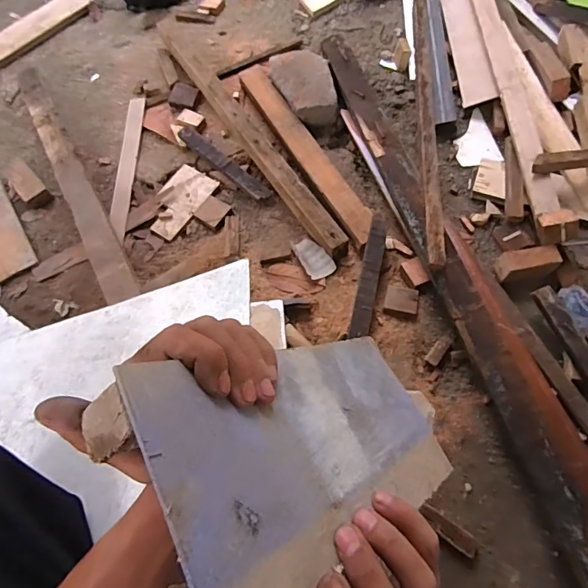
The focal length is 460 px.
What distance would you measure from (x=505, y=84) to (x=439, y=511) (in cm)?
87.7

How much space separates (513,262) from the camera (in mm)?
831

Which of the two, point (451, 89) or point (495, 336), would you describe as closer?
point (495, 336)

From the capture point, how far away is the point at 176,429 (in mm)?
209

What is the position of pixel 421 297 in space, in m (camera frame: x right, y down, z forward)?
(0.246, 0.006, 0.884)

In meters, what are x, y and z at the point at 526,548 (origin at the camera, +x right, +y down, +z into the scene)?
(0.354, 0.386, 0.697)

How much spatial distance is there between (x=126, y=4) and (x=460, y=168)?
3.571ft

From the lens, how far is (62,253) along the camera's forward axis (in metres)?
0.977

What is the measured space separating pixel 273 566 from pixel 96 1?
1.622 meters

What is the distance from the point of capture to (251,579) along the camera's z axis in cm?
19.5

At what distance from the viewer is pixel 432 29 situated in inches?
44.17

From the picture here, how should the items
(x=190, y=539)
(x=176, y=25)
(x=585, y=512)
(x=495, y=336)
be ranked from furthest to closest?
(x=176, y=25) > (x=495, y=336) > (x=585, y=512) > (x=190, y=539)

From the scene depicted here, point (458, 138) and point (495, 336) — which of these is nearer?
point (495, 336)

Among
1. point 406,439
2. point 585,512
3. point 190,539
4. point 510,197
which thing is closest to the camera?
point 190,539

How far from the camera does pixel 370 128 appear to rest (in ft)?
3.215

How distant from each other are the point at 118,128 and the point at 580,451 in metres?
1.176

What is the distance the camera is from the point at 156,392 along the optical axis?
21.3cm

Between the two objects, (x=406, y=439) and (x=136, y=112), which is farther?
(x=136, y=112)

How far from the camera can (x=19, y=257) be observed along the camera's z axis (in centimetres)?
96.1

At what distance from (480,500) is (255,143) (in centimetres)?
80.6

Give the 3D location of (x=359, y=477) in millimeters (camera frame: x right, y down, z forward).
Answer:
(41, 115, 290)

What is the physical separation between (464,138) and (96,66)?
0.967 meters

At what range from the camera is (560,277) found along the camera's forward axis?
0.853 m
